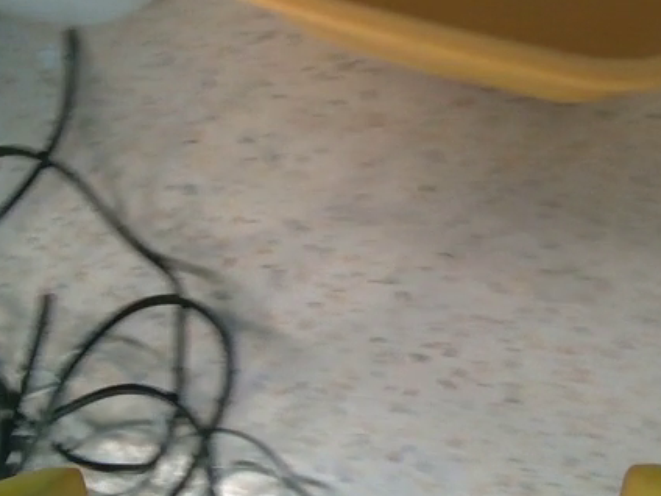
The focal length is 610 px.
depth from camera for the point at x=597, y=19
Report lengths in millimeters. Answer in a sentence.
In this image, the depth of the point at x=597, y=19 is roughly 183 mm.
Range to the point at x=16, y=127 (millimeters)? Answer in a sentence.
The distance from the camera to the point at x=16, y=127 is 226 mm.
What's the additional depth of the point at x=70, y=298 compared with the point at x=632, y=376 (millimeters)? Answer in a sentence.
How much farther the point at x=70, y=298 is than the point at x=632, y=376 from the camera: 37 mm.
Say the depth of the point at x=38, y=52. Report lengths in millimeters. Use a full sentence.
The distance between the camera and the point at x=38, y=52 comes out to 224 mm.
